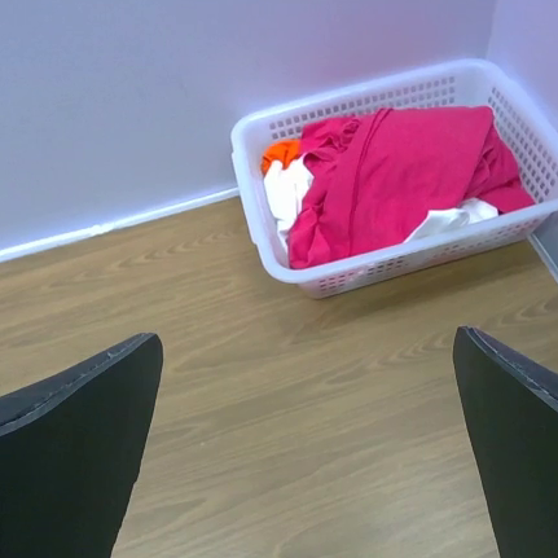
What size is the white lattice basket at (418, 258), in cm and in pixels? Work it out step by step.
Real size ≈ 35.4 cm
Opposite edges: (246, 218), (553, 127)
Size in the image = √((553 − 246)² + (218 − 127)²) = 320 px
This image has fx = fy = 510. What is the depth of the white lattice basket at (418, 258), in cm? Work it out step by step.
Distance = focal length × real size / size in the image = 510 × 35.4 / 320 = 56.4 cm
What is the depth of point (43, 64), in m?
0.52
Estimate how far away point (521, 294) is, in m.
0.57
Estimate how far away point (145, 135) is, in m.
0.62
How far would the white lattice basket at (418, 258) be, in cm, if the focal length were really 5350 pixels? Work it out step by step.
Distance = focal length × real size / size in the image = 5350 × 35.4 / 320 = 591.8 cm
